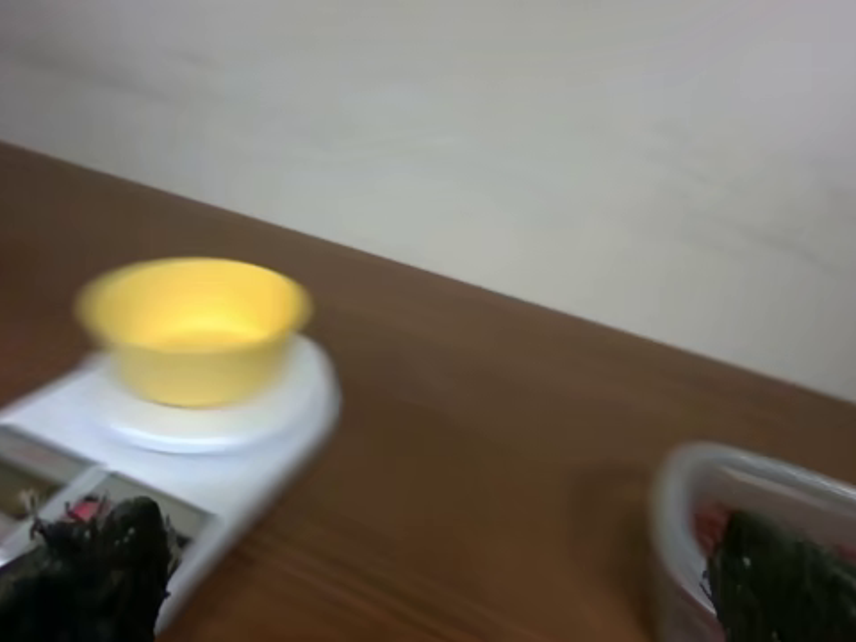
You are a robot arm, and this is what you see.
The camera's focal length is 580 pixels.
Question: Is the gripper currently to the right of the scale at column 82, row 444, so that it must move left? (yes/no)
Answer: yes

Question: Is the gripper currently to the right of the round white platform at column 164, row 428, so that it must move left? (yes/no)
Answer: yes

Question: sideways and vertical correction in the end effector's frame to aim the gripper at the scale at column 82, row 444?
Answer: left 19.8 cm and down 11.8 cm

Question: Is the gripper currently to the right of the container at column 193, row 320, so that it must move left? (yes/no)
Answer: yes

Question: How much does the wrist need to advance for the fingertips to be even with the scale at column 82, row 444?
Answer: about 18.0 cm

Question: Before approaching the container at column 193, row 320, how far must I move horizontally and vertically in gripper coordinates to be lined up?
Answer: left 17.5 cm and down 9.2 cm

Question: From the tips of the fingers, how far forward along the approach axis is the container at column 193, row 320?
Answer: about 28.4 cm

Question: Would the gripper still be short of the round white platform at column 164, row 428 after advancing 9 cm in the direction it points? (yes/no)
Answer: yes

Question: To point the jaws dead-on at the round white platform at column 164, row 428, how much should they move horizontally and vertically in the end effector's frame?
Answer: left 15.4 cm and down 11.2 cm

